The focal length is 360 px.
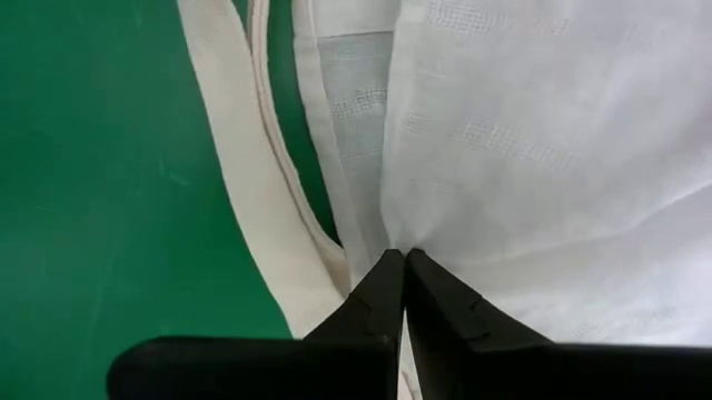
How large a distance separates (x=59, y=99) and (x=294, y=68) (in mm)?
71

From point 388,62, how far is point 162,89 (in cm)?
7.0

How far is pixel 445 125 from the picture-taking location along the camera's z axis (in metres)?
0.108

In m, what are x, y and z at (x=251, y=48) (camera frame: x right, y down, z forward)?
(-0.032, -0.046, 0.106)

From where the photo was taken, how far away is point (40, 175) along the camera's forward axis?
110mm

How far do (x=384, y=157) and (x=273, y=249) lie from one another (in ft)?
0.159

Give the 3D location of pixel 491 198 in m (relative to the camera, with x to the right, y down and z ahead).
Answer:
(0.041, -0.002, 0.112)

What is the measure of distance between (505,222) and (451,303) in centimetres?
5.5

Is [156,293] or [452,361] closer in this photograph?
[452,361]

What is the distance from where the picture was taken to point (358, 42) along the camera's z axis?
10.6cm

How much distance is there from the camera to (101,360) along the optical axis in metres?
0.125

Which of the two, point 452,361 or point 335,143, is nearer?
point 452,361

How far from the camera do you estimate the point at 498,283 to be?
11.9 cm

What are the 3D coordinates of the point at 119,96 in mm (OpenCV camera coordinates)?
(-73, -33, 109)

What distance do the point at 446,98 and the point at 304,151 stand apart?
0.046m

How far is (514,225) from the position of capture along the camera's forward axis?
11.5 cm

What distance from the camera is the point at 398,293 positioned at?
7.5 cm

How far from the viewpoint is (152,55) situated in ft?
0.354

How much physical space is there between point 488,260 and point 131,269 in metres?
0.119

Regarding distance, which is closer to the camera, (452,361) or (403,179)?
(452,361)

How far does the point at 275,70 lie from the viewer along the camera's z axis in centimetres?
10.9
